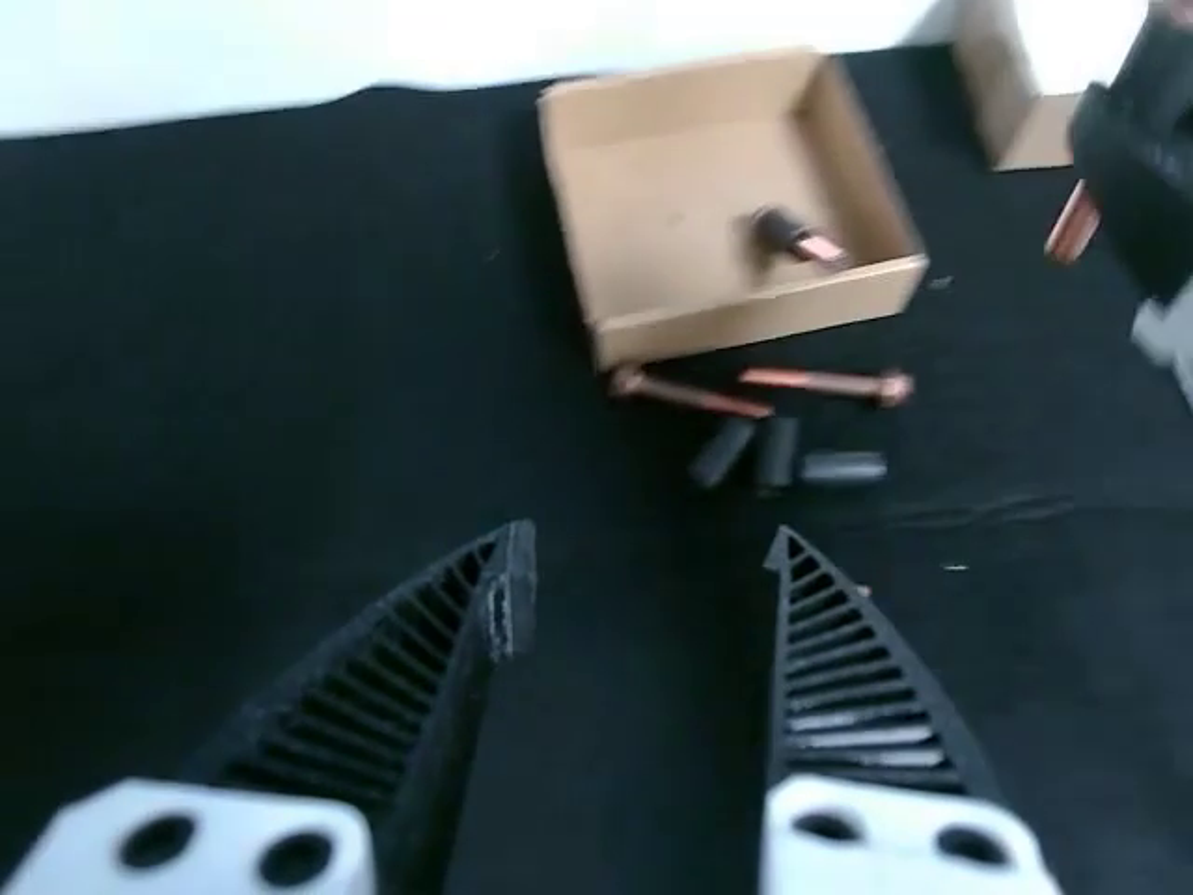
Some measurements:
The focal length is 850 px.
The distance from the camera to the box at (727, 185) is 452 millimetres.
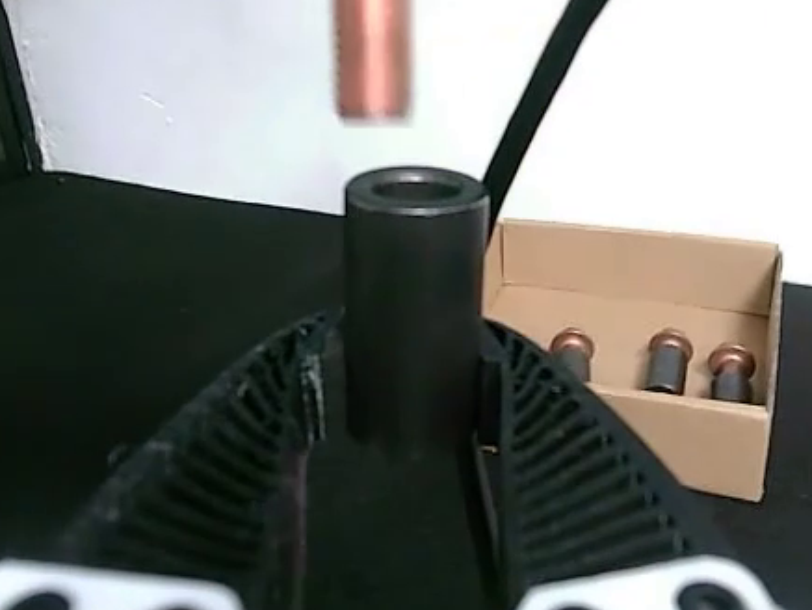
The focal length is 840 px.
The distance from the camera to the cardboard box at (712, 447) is 333 millimetres.
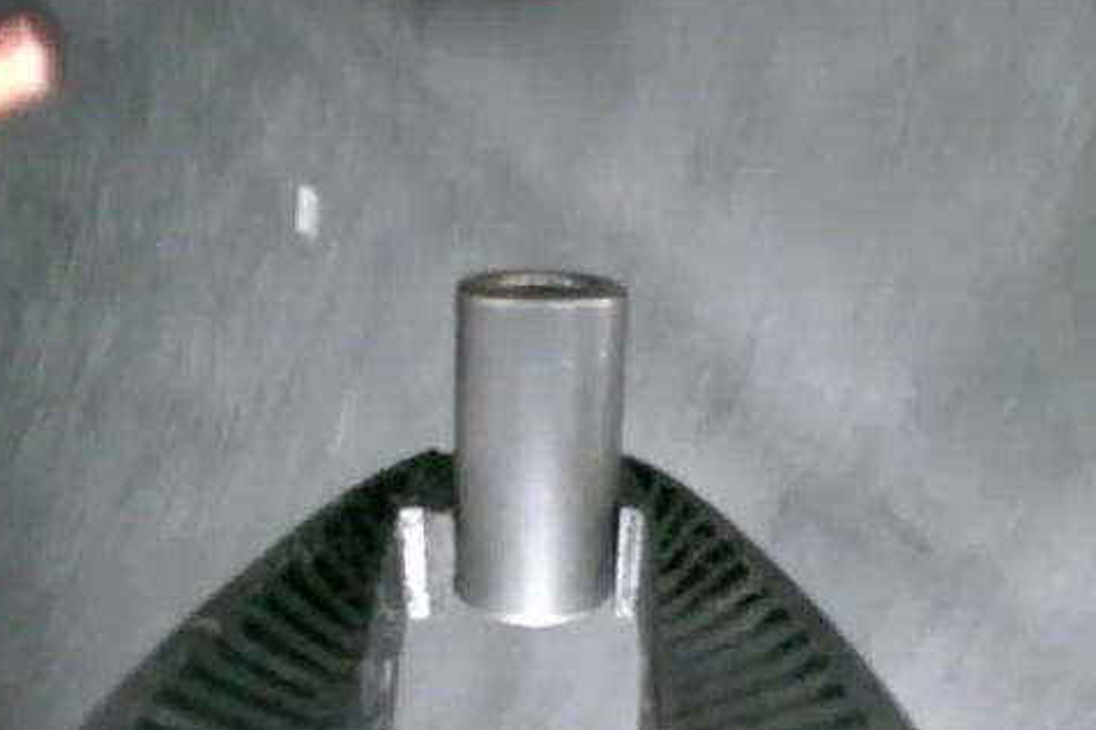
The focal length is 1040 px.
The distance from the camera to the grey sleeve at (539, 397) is 120 millimetres.
